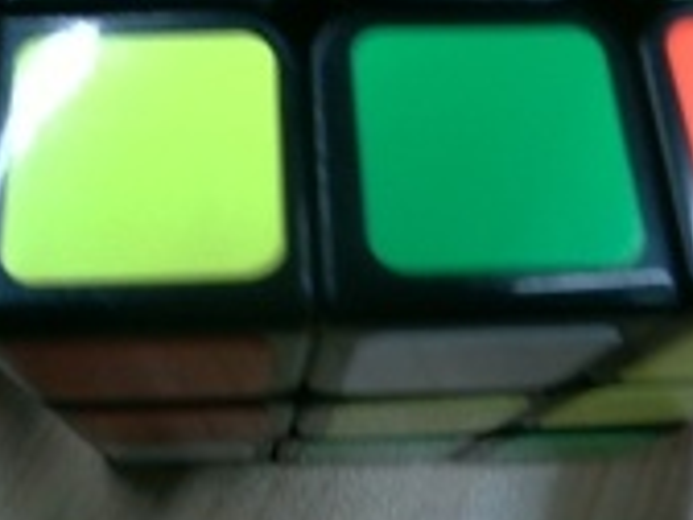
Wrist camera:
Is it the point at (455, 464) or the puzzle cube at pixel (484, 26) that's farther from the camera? the point at (455, 464)
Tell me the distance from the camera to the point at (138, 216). 5.1 cm
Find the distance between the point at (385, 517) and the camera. 9.7 cm
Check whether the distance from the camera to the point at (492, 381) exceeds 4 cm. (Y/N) Y
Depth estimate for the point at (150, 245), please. 5.1 cm
